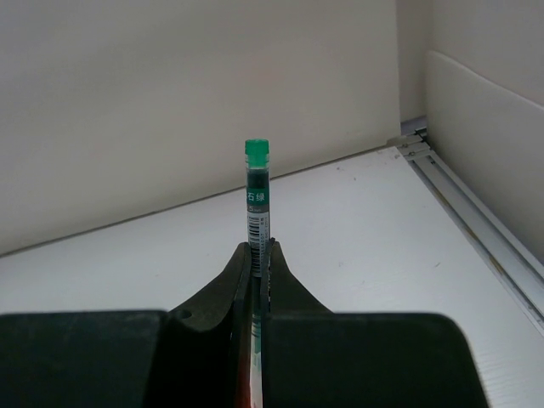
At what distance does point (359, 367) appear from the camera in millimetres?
30

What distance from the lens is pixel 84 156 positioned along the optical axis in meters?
0.590

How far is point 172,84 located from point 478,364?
1.761 ft

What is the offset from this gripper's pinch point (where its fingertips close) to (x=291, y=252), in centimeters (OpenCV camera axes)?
(3.0, 4.6, 33.7)

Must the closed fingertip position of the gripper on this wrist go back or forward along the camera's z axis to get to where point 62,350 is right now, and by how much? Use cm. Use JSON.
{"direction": "back", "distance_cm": 11.7}

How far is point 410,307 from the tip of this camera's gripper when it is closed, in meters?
0.293

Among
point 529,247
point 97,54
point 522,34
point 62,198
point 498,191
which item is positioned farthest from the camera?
point 62,198

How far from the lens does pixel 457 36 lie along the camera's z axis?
46.0 centimetres

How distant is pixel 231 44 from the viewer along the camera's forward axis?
0.501m

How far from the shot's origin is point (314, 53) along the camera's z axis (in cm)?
52.2

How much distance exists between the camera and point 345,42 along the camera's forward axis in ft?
1.695

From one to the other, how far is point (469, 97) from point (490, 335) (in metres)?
0.318

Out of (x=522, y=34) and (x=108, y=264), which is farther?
(x=108, y=264)

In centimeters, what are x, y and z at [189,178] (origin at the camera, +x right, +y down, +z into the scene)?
(-15.9, -5.3, 64.1)

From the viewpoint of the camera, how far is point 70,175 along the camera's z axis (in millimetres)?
611

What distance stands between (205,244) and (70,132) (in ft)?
0.971

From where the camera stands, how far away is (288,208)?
558 millimetres

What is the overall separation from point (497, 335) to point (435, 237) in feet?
0.456

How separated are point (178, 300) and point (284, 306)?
43.1 centimetres

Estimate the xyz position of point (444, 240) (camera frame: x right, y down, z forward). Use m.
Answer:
(0.220, 0.043, 0.431)

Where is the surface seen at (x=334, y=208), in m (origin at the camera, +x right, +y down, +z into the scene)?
(0.096, 0.003, 0.529)

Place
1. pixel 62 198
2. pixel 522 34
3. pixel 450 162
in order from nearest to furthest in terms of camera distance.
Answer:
1. pixel 522 34
2. pixel 450 162
3. pixel 62 198

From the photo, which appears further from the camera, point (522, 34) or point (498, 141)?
point (498, 141)

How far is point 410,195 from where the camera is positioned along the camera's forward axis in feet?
1.660

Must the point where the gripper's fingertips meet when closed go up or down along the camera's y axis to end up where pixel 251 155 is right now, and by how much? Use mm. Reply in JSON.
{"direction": "up", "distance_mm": 40}

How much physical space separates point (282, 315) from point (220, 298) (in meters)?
0.054

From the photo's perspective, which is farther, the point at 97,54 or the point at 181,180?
the point at 181,180
